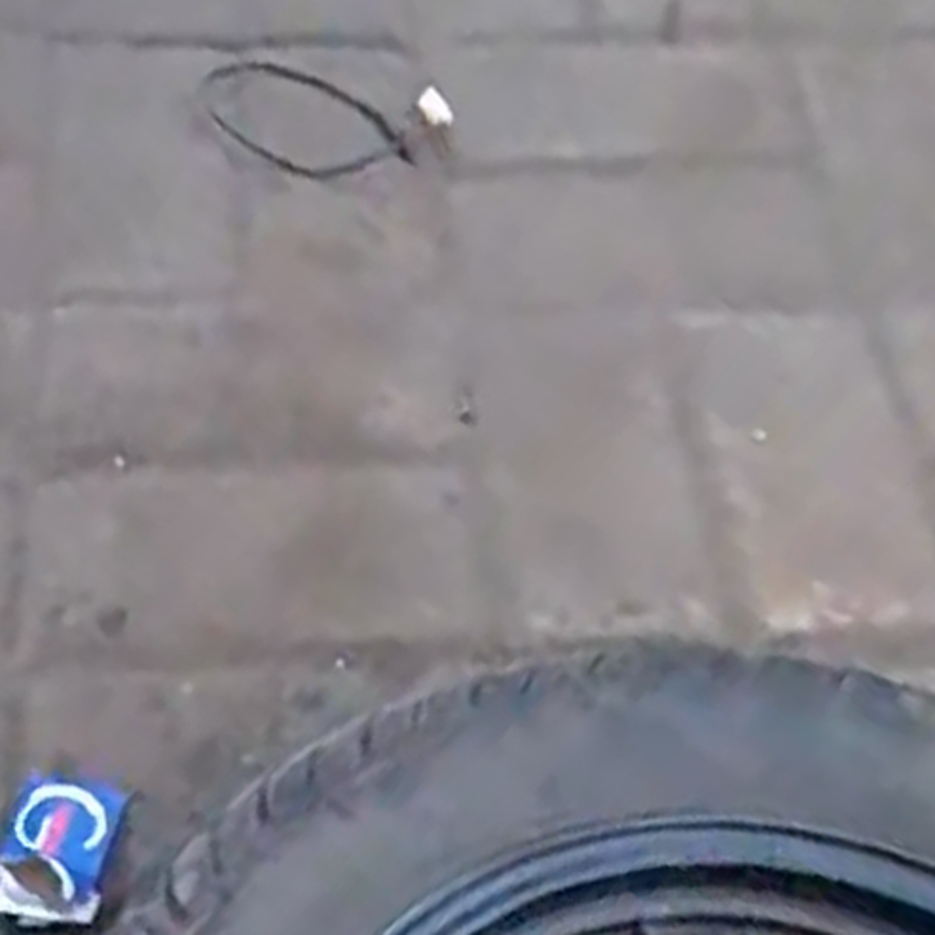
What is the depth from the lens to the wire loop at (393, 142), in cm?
80.9
